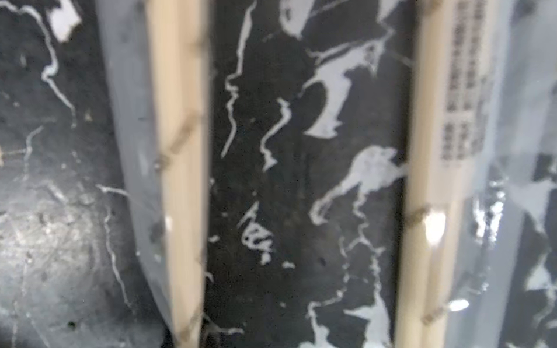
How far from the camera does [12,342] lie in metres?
0.085

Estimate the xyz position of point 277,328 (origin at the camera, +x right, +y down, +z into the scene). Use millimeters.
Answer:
(-2, 33, 97)

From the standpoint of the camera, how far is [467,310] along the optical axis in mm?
104

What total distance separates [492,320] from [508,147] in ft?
0.138

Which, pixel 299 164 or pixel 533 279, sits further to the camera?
pixel 533 279

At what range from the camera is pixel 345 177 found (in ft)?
0.273

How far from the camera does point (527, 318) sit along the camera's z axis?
0.358ft

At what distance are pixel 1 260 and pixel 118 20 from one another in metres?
0.055

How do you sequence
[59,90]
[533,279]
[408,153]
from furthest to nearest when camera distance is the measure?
[533,279] > [408,153] > [59,90]

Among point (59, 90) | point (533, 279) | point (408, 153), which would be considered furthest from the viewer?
point (533, 279)

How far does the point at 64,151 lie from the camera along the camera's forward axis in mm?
69

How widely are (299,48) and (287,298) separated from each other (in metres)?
0.053

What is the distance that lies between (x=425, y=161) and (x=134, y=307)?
6.8cm

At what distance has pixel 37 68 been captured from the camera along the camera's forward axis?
0.201 feet

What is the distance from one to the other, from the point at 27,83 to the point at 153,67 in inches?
0.93

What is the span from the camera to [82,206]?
0.244 ft

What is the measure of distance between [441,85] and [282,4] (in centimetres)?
3.2

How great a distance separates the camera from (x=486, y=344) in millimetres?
111

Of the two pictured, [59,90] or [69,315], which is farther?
[69,315]

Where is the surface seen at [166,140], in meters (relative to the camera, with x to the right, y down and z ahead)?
(-0.021, -0.006, 0.069)

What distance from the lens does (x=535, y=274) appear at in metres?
0.103

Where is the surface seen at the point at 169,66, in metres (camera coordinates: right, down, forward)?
(-0.019, -0.017, 0.063)

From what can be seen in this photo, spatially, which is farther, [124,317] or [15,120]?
[124,317]
